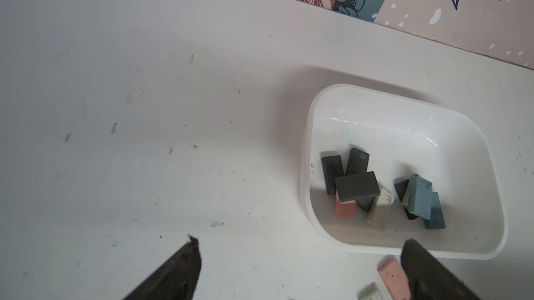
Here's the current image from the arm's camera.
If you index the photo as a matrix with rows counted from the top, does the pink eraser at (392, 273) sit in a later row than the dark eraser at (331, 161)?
yes

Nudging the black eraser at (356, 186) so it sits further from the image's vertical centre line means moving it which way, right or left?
right

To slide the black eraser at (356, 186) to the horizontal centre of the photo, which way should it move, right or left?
left

